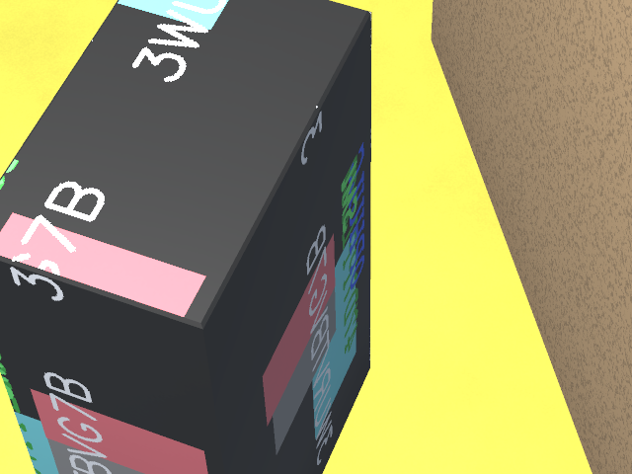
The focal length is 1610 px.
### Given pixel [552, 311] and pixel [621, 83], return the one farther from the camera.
pixel [552, 311]

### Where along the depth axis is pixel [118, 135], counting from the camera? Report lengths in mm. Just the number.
357

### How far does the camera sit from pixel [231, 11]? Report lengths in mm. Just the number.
379

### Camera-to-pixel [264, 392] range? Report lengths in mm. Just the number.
390

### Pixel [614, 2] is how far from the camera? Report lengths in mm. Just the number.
378

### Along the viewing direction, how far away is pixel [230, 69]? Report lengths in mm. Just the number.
368

